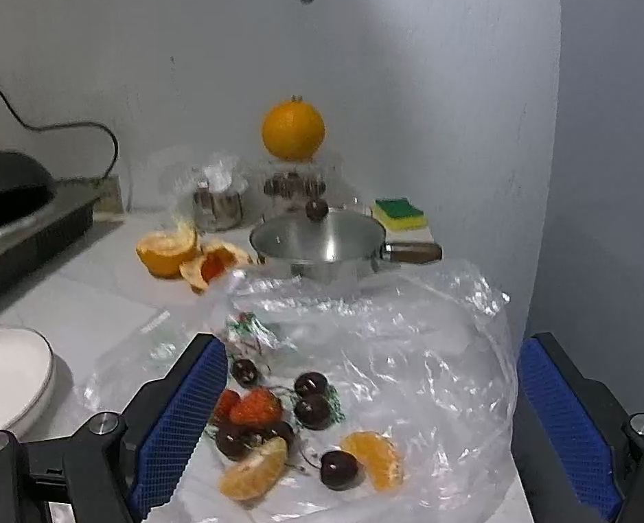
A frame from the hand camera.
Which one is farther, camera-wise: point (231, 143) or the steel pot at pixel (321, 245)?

Point (231, 143) is further.

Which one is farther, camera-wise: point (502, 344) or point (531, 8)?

Point (531, 8) is further.

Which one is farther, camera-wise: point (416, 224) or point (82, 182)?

Point (82, 182) is further.

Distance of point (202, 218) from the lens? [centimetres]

Around 69 cm.

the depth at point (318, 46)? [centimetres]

It's 66 cm away.

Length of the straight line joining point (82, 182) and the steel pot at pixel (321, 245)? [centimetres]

~58 cm

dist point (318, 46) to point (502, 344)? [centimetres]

Straight line: 60 cm.

